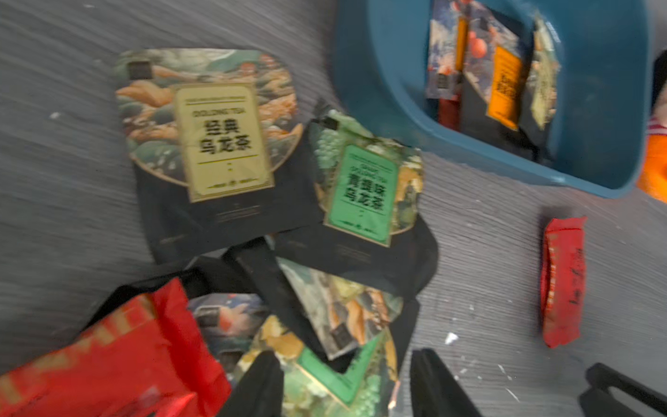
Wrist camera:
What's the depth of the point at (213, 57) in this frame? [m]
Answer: 0.152 m
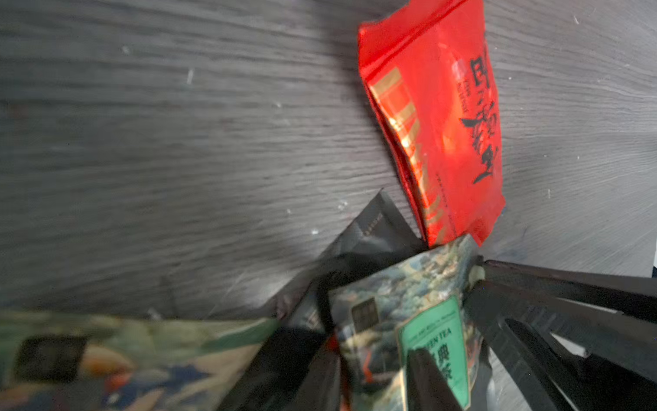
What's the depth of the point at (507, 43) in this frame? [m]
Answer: 0.126 m
